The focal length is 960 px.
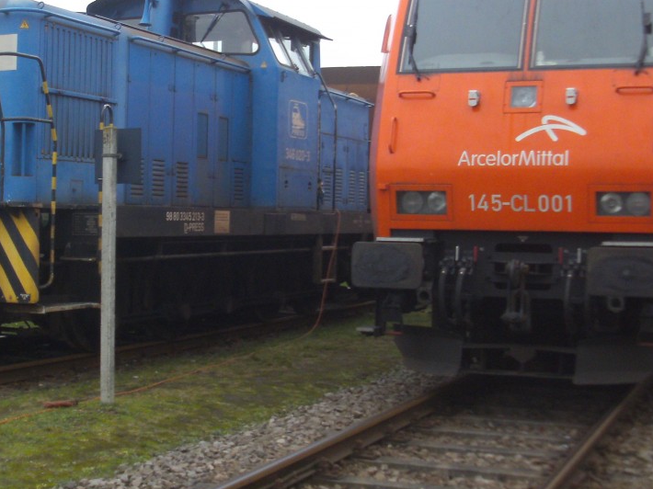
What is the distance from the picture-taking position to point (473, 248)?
24.1ft

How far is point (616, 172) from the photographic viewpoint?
677 cm

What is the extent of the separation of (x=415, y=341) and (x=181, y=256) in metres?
3.15

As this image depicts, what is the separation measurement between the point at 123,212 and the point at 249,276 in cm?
355

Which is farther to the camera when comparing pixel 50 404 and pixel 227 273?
pixel 227 273

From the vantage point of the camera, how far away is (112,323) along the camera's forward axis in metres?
7.36

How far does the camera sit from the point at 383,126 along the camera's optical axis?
294 inches

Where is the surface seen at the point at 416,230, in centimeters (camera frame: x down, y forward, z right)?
(-11, 747, 69)

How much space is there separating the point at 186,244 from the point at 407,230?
3.51m

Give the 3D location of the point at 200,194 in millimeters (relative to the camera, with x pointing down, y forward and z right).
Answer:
(-568, 10762, -1424)

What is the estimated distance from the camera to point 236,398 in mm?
7809

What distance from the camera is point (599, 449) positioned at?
635 cm

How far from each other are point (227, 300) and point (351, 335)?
5.50ft

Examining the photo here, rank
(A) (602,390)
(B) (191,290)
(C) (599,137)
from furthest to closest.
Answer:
(B) (191,290)
(A) (602,390)
(C) (599,137)

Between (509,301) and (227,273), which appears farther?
(227,273)

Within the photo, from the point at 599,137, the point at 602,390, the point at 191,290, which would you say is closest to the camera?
the point at 599,137

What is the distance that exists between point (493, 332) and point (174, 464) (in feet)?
10.1

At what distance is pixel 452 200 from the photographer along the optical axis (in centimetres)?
723

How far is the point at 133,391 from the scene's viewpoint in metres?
7.96

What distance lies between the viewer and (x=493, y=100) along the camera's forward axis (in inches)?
283

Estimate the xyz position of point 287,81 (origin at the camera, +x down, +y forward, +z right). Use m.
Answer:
(-2.00, 11.68, -0.48)

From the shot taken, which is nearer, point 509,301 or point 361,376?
point 509,301

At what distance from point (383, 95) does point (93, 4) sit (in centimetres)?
517
